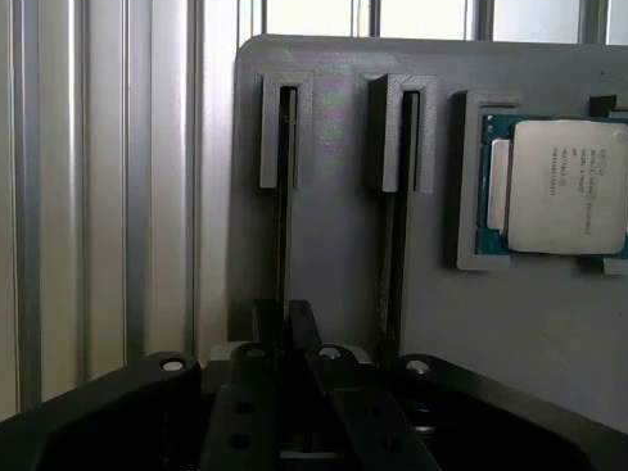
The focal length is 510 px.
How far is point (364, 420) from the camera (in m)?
0.081
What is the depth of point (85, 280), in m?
0.183
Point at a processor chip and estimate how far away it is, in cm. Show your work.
Location: (570, 166)
Edges: (564, 253), (574, 121)
Size in the image = √((574 − 564)² + (253 − 121)²) = 132 px
Real size ≈ 4.1 cm
Depth = focal length × real size / size in the image = 510 × 4.1 / 132 = 15.8 cm
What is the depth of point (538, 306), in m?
0.171
